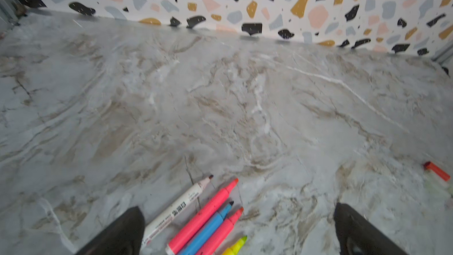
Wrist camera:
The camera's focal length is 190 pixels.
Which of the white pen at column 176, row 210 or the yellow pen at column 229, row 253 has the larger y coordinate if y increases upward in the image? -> the white pen
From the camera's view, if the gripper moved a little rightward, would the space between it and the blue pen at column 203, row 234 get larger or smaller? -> larger
